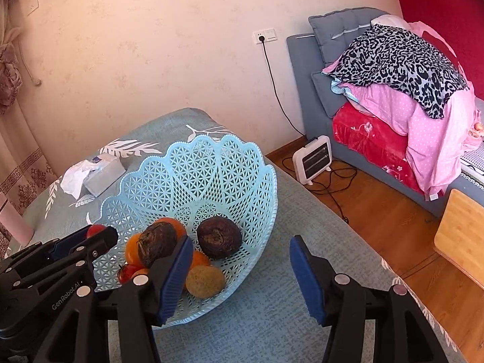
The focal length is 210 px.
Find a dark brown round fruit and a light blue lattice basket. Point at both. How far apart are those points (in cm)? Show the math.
Dark brown round fruit: at (218, 235), depth ≈ 17.5 cm
Light blue lattice basket: at (201, 179), depth ≈ 25.4 cm
Difference in the image plane ≈ 5.9 cm
Depth difference = 25.4 - 17.5 = 7.9 cm
Distance = √(difference in the image plane² + depth difference²) = √(5.9² + 7.9²) = 9.9 cm
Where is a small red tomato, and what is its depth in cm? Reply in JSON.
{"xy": [127, 271], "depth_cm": 15.7}
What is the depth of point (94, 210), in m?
0.319
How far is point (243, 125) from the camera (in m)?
1.322
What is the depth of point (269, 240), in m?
0.184
